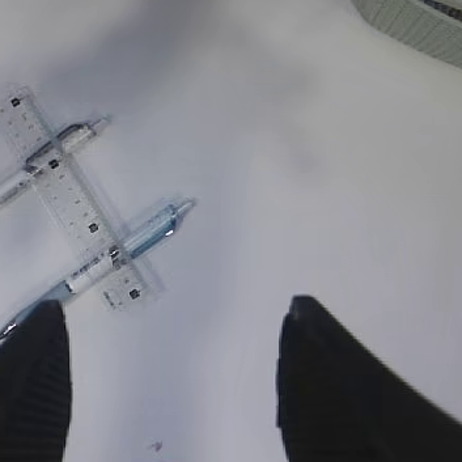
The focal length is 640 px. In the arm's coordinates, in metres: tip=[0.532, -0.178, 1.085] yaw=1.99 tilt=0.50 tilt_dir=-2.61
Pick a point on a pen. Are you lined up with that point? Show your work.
Pen: pixel (165, 223)
Spot straight below the gripper: (189, 252)
Gap right in the image: about -0.014 m
Gap up in the image: about 0.020 m
Image right, in the arm's axes = (cos(yaw), sin(yaw)) = (cos(1.99), sin(1.99)) = (-0.407, 0.913)
Image up, in the arm's axes = (-sin(yaw), cos(yaw)) = (-0.913, -0.407)
Move = gap right * image right + gap up * image up = -0.014 * (-0.407, 0.913) + 0.020 * (-0.913, -0.407) = (-0.013, -0.021) m
Target = tip + move = (0.532, -0.178) + (-0.013, -0.021) = (0.519, -0.199) m
Length of the move = sqrt((-0.013)^2 + (-0.021)^2) = 0.025 m
Lined up (within 0.02 m)? 0.025 >= 0.02, so no
